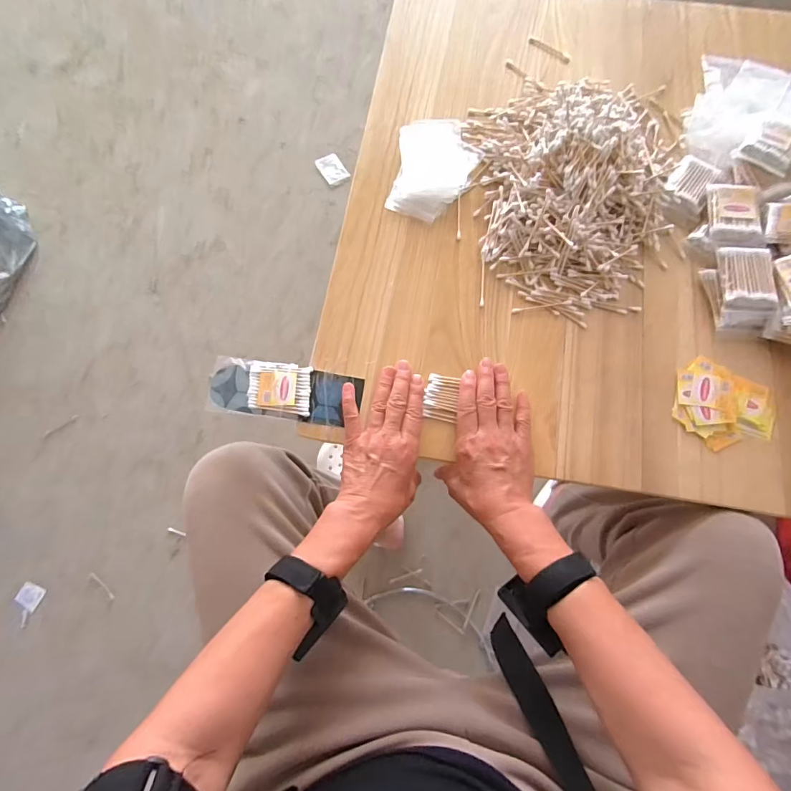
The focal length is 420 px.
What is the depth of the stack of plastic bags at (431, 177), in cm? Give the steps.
Opposite edges: (431, 119), (431, 222)
Actual size ~ 14.0 cm
Apparent size = 222 - 119 = 103 px
Depth = focal length * actual size / apparent size = 420 * 14.0 / 103 = 57.1 cm
